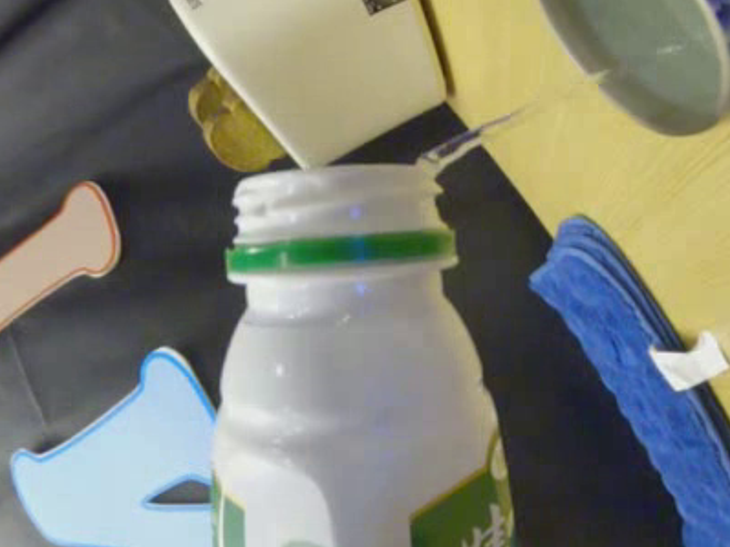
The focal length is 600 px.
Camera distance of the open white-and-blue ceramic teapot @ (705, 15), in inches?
Roughly 3.0 in.

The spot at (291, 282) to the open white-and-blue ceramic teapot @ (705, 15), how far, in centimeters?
Roughly 8.5 cm.

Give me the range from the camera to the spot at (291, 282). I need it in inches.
Roughly 3.5 in.

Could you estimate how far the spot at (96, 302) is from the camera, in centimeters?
Roughly 59.3 cm.

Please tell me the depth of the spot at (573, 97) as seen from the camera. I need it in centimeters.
Roughly 30.8 cm.

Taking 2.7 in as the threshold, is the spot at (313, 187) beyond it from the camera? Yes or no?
Yes.

